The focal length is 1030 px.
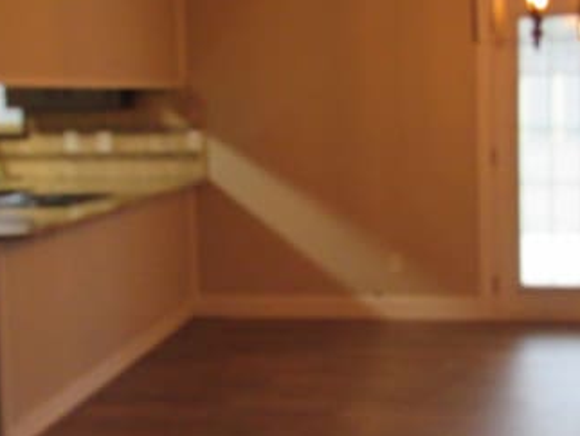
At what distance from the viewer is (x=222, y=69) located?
6806 millimetres

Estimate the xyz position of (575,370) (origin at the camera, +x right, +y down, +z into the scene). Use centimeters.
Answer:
(147, 79, 524)

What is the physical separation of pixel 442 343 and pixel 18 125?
3161 millimetres

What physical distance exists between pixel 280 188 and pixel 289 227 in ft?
0.88

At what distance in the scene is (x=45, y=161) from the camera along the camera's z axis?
6936 millimetres

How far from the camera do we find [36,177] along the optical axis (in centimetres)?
695

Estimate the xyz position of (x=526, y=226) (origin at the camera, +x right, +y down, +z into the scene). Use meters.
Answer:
(1.48, 0.05, 6.37)

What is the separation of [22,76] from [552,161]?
3227 mm

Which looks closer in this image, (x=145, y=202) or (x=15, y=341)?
(x=15, y=341)

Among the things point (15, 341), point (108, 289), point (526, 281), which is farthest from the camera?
point (526, 281)

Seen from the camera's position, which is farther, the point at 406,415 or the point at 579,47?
the point at 579,47

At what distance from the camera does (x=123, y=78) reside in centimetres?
586

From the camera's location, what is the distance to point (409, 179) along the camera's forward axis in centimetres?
656

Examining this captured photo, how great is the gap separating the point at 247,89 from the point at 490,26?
1.62 m

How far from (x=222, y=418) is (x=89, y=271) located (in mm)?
1064

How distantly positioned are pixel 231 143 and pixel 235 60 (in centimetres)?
54

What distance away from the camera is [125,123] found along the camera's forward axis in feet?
22.5

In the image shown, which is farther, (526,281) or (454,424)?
(526,281)

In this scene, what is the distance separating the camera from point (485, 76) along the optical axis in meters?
6.35

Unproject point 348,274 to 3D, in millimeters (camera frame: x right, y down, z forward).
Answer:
(384, 371, 6732)

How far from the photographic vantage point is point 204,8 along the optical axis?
22.3 ft

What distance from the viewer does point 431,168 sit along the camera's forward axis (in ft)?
21.3

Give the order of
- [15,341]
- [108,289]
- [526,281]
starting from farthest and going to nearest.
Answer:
[526,281] → [108,289] → [15,341]
